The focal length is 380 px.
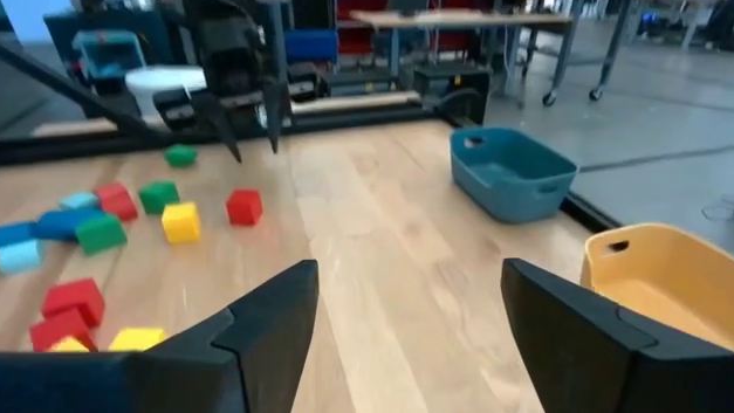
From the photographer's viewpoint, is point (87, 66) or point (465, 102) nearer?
point (465, 102)

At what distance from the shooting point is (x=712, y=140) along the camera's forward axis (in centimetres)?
268.7

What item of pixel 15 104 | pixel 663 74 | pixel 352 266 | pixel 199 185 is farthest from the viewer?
pixel 663 74

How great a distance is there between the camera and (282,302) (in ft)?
0.263

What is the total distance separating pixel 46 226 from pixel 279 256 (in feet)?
0.808

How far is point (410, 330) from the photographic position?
305 mm

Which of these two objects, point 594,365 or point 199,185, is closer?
point 594,365

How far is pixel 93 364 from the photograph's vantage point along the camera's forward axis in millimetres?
36

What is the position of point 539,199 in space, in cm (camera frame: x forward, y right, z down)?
(40.6, 18.5, -0.7)

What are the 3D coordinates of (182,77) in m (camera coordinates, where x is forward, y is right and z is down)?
(1.875, -0.905, -0.630)

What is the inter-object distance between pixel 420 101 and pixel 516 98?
3.175m

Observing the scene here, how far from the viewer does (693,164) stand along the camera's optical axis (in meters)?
2.385

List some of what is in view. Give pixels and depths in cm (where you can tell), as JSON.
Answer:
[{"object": "teal bowl", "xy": [510, 172]}, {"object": "yellow bowl", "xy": [663, 289], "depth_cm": 32.7}]

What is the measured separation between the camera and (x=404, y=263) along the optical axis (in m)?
0.375

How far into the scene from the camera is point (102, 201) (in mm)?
439

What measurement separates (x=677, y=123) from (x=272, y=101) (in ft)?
12.185

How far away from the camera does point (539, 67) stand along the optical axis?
14.474 feet

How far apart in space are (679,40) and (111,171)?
6.598m
